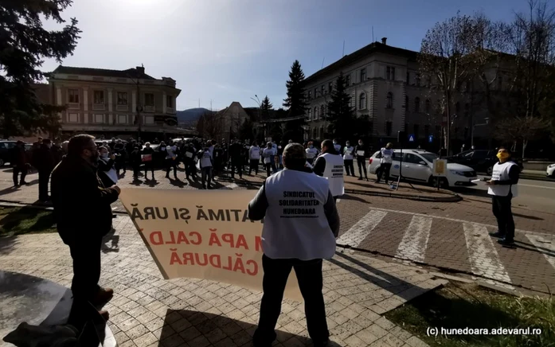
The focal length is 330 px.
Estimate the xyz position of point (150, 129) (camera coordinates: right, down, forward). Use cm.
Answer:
(-2188, -760, 5694)

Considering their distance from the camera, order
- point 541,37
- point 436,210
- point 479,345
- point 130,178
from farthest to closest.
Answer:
point 541,37, point 130,178, point 436,210, point 479,345

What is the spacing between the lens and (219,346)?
3062mm

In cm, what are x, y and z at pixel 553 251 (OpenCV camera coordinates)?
(549, 156, 661)

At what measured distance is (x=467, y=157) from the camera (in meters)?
25.4

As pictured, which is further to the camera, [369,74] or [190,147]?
[369,74]

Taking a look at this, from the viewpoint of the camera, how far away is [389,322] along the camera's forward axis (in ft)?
11.7

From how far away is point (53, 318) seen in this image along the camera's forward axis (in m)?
2.76

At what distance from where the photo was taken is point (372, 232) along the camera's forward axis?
25.2 feet

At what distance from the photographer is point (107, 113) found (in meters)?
58.1

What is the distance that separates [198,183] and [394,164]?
9.91m

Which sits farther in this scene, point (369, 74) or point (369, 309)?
point (369, 74)

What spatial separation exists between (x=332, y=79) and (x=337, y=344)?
220 ft

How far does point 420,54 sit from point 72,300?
37.3 metres

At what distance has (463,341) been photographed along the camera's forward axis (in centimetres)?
320

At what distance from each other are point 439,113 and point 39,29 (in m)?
46.6

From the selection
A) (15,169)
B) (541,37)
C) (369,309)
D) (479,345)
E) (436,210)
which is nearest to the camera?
(479,345)

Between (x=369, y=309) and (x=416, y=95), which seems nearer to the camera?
(x=369, y=309)

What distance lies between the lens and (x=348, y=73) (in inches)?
2391

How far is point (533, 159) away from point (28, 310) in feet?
152

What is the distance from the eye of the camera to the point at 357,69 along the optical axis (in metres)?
57.9

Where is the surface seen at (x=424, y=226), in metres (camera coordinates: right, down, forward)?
(3.76, 1.35, 8.47)

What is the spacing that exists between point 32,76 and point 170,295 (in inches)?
437
